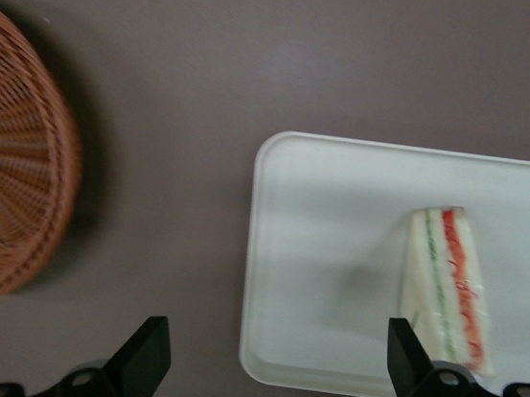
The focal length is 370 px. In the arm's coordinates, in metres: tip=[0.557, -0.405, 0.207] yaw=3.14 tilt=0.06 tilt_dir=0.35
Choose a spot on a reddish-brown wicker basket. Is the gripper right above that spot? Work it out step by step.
Reddish-brown wicker basket: at (29, 160)
Going straight down, the gripper lands at: (307, 218)
Offset right in the picture ~ -0.261 m
Offset up in the picture ~ 0.061 m
Picture right, in the arm's axes = (cos(yaw), sin(yaw)) = (cos(3.14), sin(3.14)) = (-1.000, 0.002)
Picture up, in the arm's axes = (-sin(yaw), cos(yaw)) = (-0.002, -1.000)
Move = offset right * picture right + offset up * picture up = -0.261 * (-1.000, 0.002) + 0.061 * (-0.002, -1.000) = (0.261, -0.062) m
Goal = tip + move = (0.557, -0.405) + (0.261, -0.062) = (0.818, -0.467) m
Length of the move = sqrt(0.261**2 + (-0.062)**2) = 0.268 m
Lined up (within 0.02 m)? 0.268 >= 0.02, so no
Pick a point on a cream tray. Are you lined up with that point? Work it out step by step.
Cream tray: at (326, 256)
Going straight down, the gripper lands at: (307, 218)
Offset right in the picture ~ 0.018 m
Offset up in the picture ~ -0.039 m
Picture right, in the arm's axes = (cos(yaw), sin(yaw)) = (cos(3.14), sin(3.14)) = (-1.000, 0.002)
Picture up, in the arm's axes = (-sin(yaw), cos(yaw)) = (-0.002, -1.000)
Move = offset right * picture right + offset up * picture up = 0.018 * (-1.000, 0.002) + (-0.039) * (-0.002, -1.000) = (-0.018, 0.039) m
Goal = tip + move = (0.557, -0.405) + (-0.018, 0.039) = (0.539, -0.366) m
Length of the move = sqrt((-0.018)**2 + 0.039**2) = 0.043 m
Lined up (within 0.02 m)? 0.043 >= 0.02, so no
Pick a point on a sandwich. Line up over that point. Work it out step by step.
Sandwich: at (450, 291)
Going straight down, the gripper lands at: (307, 218)
Offset right in the picture ~ 0.120 m
Offset up in the picture ~ -0.046 m
Picture right, in the arm's axes = (cos(yaw), sin(yaw)) = (cos(3.14), sin(3.14)) = (-1.000, 0.002)
Picture up, in the arm's axes = (-sin(yaw), cos(yaw)) = (-0.002, -1.000)
Move = offset right * picture right + offset up * picture up = 0.120 * (-1.000, 0.002) + (-0.046) * (-0.002, -1.000) = (-0.120, 0.046) m
Goal = tip + move = (0.557, -0.405) + (-0.120, 0.046) = (0.437, -0.359) m
Length of the move = sqrt((-0.120)**2 + 0.046**2) = 0.129 m
Lined up to begin with (within 0.02 m)? 0.129 >= 0.02, so no
